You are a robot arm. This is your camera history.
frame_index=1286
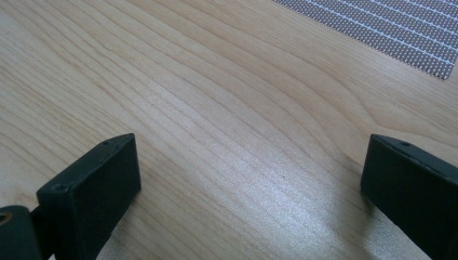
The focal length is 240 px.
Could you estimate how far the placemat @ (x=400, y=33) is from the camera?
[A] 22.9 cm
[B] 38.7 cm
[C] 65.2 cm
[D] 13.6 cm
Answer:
D
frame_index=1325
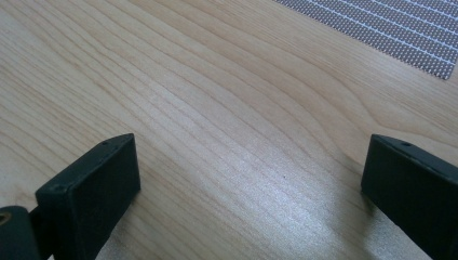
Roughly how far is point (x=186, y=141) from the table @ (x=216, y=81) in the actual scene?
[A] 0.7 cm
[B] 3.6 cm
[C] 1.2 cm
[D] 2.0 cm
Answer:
B
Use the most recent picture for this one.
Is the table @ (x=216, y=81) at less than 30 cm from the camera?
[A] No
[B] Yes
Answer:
B
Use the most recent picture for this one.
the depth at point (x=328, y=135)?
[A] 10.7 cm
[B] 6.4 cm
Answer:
A
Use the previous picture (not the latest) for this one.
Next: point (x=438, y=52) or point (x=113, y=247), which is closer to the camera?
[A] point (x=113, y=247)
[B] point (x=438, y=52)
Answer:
A
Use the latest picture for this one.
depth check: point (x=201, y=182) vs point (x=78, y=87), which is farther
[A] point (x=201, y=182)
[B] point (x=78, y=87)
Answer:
B
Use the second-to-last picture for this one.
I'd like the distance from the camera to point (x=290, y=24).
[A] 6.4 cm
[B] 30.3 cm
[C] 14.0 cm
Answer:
C
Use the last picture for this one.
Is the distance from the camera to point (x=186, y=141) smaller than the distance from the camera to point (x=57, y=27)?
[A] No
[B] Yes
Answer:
B
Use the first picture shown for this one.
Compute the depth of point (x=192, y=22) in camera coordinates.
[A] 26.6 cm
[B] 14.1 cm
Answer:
B
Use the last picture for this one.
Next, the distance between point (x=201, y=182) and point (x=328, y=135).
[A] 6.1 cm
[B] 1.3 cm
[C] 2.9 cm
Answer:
A
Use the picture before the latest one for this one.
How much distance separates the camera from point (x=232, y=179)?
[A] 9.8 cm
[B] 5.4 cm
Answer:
A
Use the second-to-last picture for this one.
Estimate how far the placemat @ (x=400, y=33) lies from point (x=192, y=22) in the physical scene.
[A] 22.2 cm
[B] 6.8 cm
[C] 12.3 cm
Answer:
C
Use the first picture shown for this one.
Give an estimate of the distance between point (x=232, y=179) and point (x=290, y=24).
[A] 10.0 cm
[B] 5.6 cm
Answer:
A
